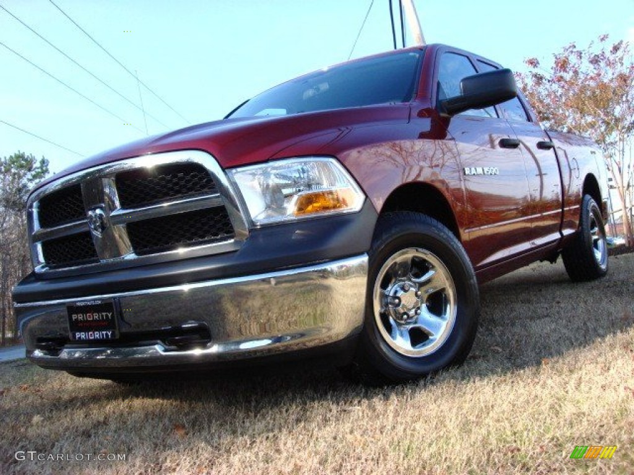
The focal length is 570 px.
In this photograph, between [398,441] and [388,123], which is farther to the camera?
[388,123]

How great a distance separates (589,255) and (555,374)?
337cm

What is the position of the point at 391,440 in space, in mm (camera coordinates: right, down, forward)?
(263, 717, 2004)

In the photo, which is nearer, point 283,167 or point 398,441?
point 398,441

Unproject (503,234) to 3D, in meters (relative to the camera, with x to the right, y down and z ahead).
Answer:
(1.23, -0.02, 3.76)

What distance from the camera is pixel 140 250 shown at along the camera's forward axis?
2492 millimetres

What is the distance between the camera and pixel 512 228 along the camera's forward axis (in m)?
3.86

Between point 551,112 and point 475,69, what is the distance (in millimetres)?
13618

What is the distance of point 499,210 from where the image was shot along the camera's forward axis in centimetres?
366

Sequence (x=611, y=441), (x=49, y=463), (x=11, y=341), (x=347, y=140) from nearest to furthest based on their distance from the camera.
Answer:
(x=611, y=441) < (x=49, y=463) < (x=347, y=140) < (x=11, y=341)

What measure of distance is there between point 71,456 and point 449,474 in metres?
1.48

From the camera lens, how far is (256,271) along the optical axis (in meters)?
2.26

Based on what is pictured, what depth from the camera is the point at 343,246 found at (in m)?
2.35

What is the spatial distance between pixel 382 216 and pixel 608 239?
5.05 meters

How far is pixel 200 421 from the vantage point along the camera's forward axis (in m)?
2.51

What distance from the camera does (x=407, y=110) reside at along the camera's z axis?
10.2 feet

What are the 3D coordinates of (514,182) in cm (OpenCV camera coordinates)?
(134, -37, 387)

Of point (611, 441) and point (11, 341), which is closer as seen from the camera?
point (611, 441)

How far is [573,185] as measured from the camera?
5078mm

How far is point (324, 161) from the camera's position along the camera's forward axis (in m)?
2.45

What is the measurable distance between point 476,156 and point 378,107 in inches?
34.0

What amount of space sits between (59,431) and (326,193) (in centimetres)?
166

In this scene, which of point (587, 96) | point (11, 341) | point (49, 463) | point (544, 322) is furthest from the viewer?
point (11, 341)
